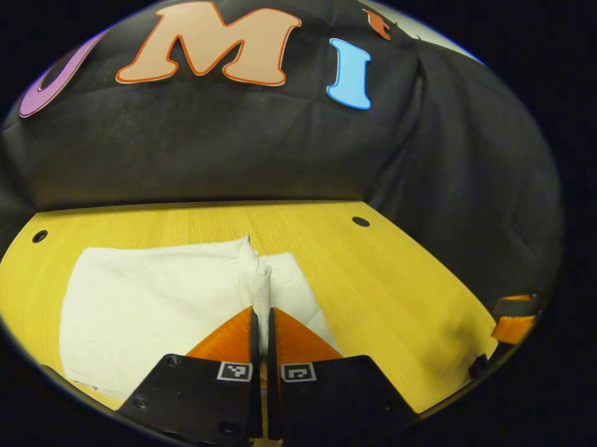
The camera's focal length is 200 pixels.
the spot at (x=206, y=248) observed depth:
11.0 inches
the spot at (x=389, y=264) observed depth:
15.9 inches
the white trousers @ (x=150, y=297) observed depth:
6.8 inches
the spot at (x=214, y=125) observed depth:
13.6 inches
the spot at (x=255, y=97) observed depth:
13.5 inches
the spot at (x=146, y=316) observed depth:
5.9 inches
